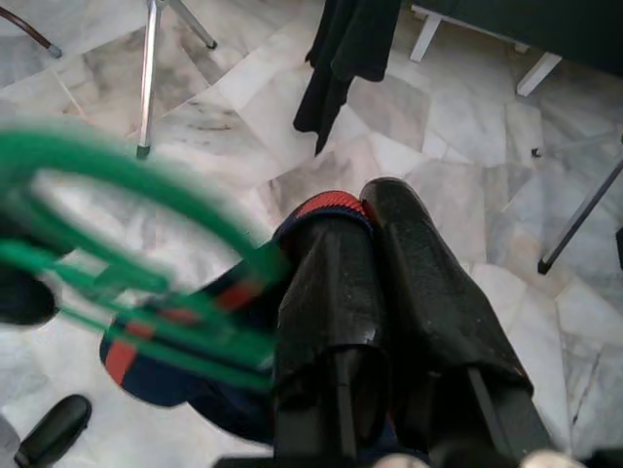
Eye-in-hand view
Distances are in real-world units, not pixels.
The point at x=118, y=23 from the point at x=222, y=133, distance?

Approx. 48.5 cm.

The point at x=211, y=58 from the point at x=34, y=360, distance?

Approx. 87.5 cm.

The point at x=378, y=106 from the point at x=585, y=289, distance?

Approx. 75.4 cm.

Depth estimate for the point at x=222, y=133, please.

Approx. 103.1 cm.

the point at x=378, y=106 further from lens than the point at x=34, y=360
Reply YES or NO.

YES.

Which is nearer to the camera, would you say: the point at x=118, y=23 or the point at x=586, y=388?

The point at x=586, y=388.

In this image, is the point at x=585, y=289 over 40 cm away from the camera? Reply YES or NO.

YES.

